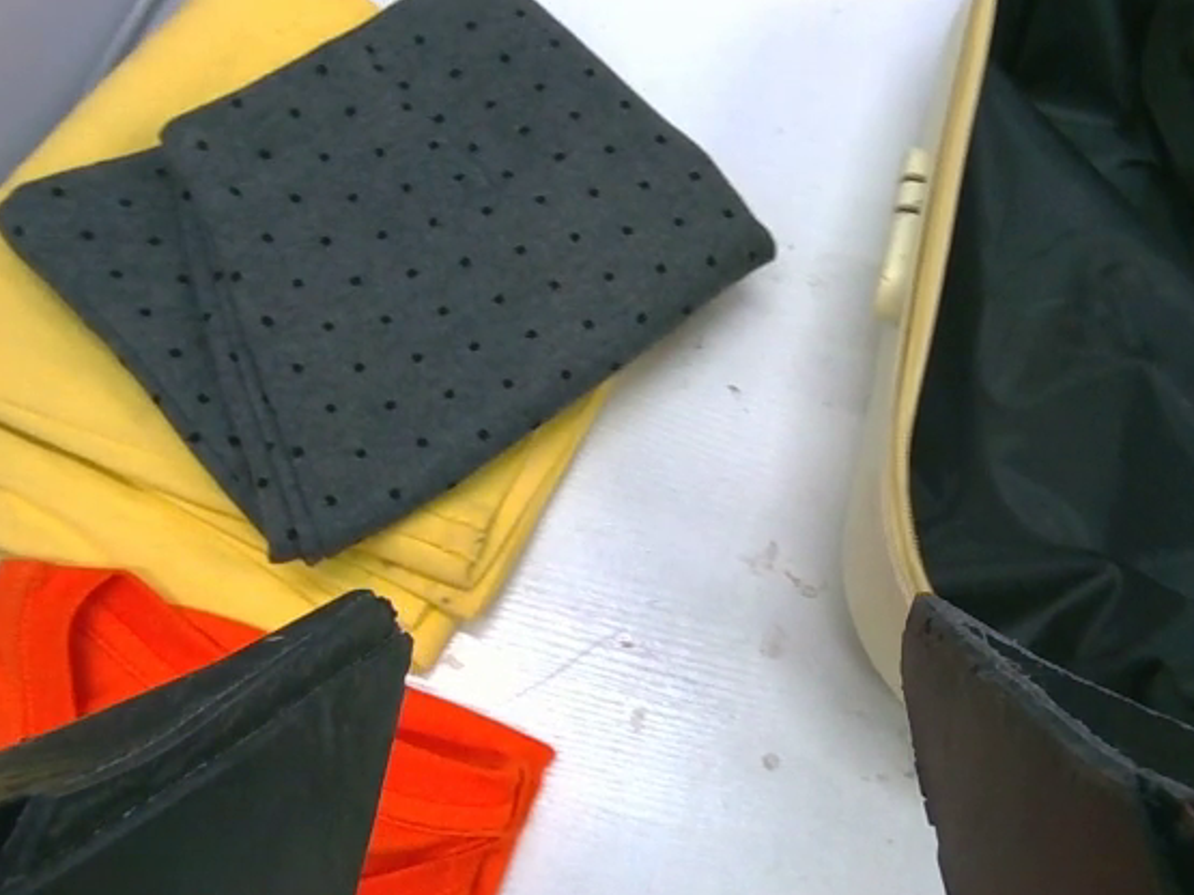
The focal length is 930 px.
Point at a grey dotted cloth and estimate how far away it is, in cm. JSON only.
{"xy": [422, 229], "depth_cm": 37.8}
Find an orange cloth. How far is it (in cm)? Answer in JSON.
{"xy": [80, 642], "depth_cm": 34.0}
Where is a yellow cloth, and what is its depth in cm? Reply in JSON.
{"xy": [93, 493], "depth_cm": 36.2}
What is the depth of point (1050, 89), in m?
0.479
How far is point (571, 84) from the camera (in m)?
0.397
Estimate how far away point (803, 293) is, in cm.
45.8
